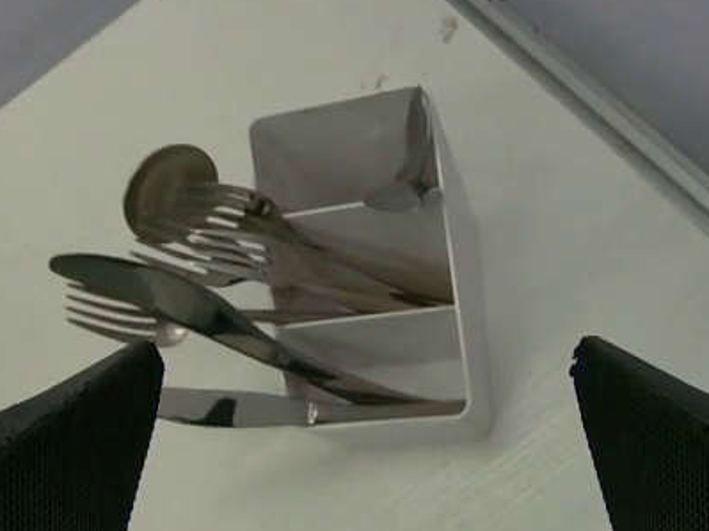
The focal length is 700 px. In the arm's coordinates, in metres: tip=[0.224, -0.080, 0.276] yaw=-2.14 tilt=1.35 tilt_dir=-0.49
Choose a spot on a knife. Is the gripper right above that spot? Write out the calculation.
Knife: pixel (217, 324)
Where the gripper would land: (534, 491)
Offset right in the image ≈ -0.116 m
Offset up in the image ≈ 0.060 m
Image right, in the arm's axes = (cos(yaw), sin(yaw)) = (cos(-2.14), sin(-2.14)) = (-0.539, -0.842)
Image up, in the arm's axes = (-sin(yaw), cos(yaw)) = (0.842, -0.539)
Move = offset right · image right + offset up · image up = -0.116 · (-0.539, -0.842) + 0.060 · (0.842, -0.539) = (0.113, 0.065) m
Goal = tip + move = (0.224, -0.080) + (0.113, 0.065) = (0.337, -0.015) m
Distance to move = √(0.113² + 0.065²) = 0.130 m
Lined up (within 0.02 m)? 0.130 ≥ 0.02, so no
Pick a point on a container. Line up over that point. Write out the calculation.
Container: pixel (454, 261)
Where the gripper would land: (534, 491)
Offset right in the image ≈ -0.014 m
Offset up in the image ≈ 0.088 m
Image right, in the arm's axes = (cos(yaw), sin(yaw)) = (cos(-2.14), sin(-2.14)) = (-0.539, -0.842)
Image up, in the arm's axes = (-sin(yaw), cos(yaw)) = (0.842, -0.539)
Move = offset right · image right + offset up · image up = -0.014 · (-0.539, -0.842) + 0.088 · (0.842, -0.539) = (0.082, -0.036) m
Goal = tip + move = (0.224, -0.080) + (0.082, -0.036) = (0.306, -0.116) m
Distance to move = √(0.082² + (-0.036)²) = 0.090 m
Lined up already (within 0.02 m)? 0.090 ≥ 0.02, so no
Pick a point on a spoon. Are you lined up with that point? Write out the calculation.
Spoon: pixel (166, 182)
Where the gripper would land: (534, 491)
Offset right in the image ≈ -0.130 m
Offset up in the image ≈ 0.118 m
Image right, in the arm's axes = (cos(yaw), sin(yaw)) = (cos(-2.14), sin(-2.14)) = (-0.539, -0.842)
Image up, in the arm's axes = (-sin(yaw), cos(yaw)) = (0.842, -0.539)
Move = offset right · image right + offset up · image up = -0.130 · (-0.539, -0.842) + 0.118 · (0.842, -0.539) = (0.169, 0.046) m
Goal = tip + move = (0.224, -0.080) + (0.169, 0.046) = (0.393, -0.034) m
Distance to move = √(0.169² + 0.046²) = 0.175 m
Lined up (within 0.02 m)? 0.175 ≥ 0.02, so no
